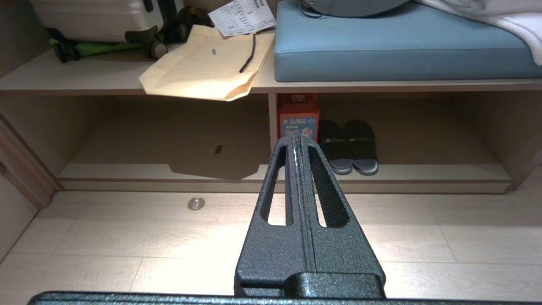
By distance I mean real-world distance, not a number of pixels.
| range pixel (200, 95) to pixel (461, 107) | 1.101 meters |
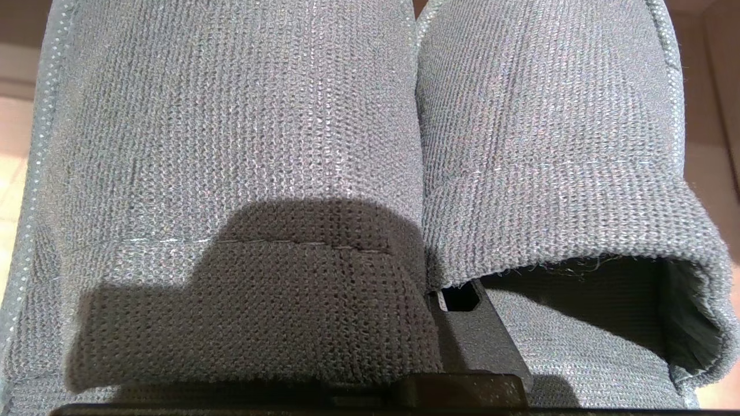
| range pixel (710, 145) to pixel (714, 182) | 0.090 meters |
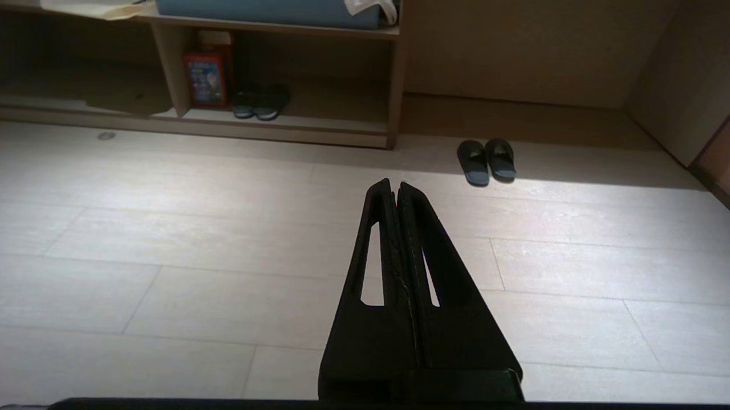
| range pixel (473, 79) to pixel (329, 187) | 0.988 meters |
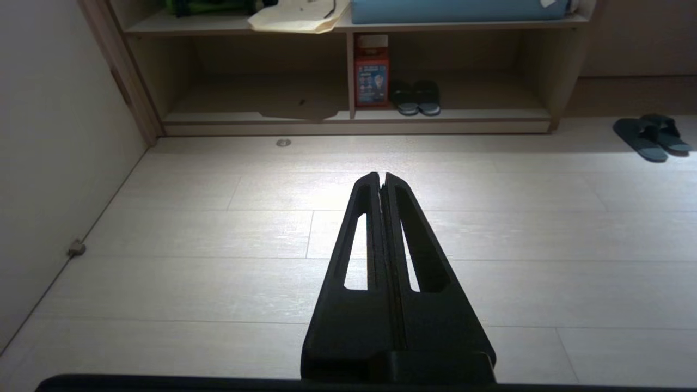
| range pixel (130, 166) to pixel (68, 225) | 0.343 meters |
